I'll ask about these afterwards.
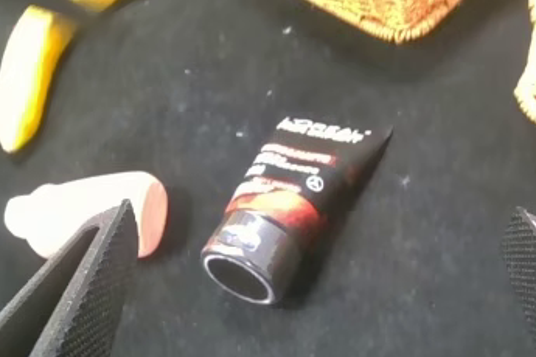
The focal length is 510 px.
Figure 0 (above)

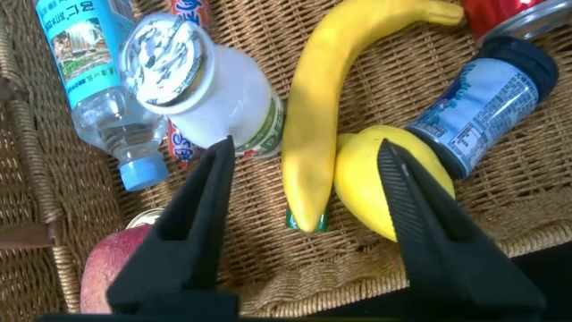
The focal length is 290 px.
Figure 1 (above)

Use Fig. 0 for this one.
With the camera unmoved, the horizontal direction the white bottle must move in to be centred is right.
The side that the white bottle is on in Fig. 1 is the left.
